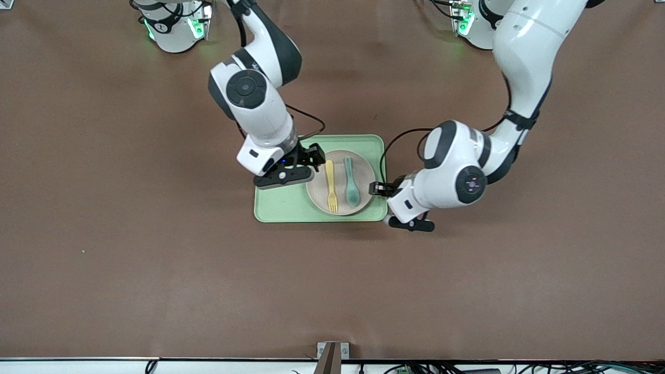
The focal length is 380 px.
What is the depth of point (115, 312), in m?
1.01
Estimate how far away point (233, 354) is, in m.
0.97
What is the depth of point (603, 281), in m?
1.02
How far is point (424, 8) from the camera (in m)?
1.35
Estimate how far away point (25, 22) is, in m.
1.36
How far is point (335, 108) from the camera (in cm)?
121.8
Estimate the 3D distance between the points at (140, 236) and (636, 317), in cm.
134.4
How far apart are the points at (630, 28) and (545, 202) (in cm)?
74.2
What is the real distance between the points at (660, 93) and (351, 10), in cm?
103.4
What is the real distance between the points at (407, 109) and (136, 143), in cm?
85.7
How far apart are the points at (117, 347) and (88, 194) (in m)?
0.44
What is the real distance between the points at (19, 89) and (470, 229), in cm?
149.9
